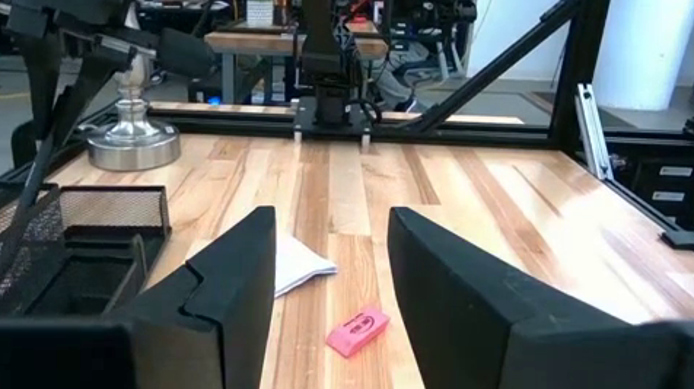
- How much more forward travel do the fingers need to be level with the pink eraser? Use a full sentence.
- The approach-axis offset between the TCP and the pink eraser is 173 mm.
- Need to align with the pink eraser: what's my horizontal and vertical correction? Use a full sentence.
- Pointing the fingers straight at the pink eraser calls for a shift of 31 mm to the right and 186 mm down.
